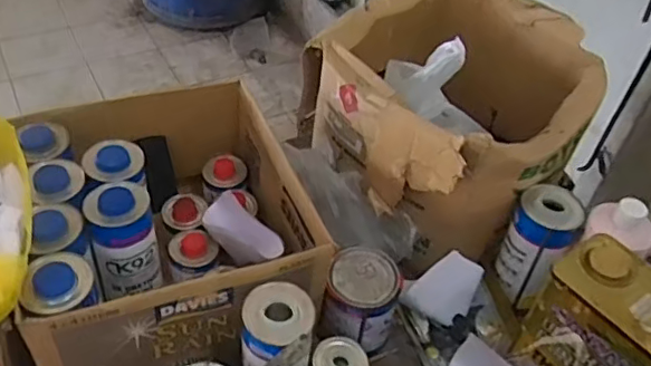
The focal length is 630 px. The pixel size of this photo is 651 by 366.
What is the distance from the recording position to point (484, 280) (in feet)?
3.16

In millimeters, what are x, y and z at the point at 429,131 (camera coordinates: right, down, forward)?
(131, -66, 814)

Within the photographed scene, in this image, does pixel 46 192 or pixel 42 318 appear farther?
pixel 46 192

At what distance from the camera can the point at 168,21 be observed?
269.2cm

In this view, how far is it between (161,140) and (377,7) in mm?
420

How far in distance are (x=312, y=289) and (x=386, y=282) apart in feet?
0.35

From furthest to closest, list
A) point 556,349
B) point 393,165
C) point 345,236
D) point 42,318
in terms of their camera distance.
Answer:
point 345,236 → point 393,165 → point 556,349 → point 42,318

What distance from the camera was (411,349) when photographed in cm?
91.8

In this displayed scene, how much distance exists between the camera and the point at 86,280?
70.3cm

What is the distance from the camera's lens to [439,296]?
36.05 inches

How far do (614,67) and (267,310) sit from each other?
119.7 cm

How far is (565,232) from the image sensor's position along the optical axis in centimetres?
84.3

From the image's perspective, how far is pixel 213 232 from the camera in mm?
909

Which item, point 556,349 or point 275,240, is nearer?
point 556,349

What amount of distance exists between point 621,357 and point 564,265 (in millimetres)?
111

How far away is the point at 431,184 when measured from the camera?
845mm

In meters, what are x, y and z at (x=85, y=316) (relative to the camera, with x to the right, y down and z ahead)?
(-0.261, 0.145, 0.665)

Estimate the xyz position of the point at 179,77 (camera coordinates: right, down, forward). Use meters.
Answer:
(-0.573, -0.413, 2.416)

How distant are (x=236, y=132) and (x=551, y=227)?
0.50 metres

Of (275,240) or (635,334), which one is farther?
(275,240)

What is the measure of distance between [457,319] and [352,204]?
8.83 inches

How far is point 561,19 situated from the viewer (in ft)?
3.28

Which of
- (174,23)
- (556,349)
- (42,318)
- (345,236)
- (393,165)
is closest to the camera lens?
(42,318)
